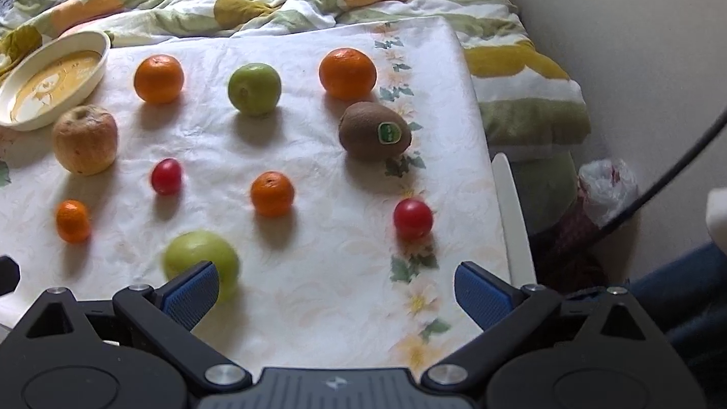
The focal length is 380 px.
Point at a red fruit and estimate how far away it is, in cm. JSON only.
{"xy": [413, 218], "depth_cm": 27.0}
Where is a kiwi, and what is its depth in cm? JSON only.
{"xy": [373, 132], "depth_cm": 30.5}
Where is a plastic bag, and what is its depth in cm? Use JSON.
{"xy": [608, 184], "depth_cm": 62.4}
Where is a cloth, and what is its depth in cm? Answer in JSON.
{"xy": [331, 292], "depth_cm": 25.7}
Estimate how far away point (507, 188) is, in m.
0.278
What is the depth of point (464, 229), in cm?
28.0
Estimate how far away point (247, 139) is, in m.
0.347
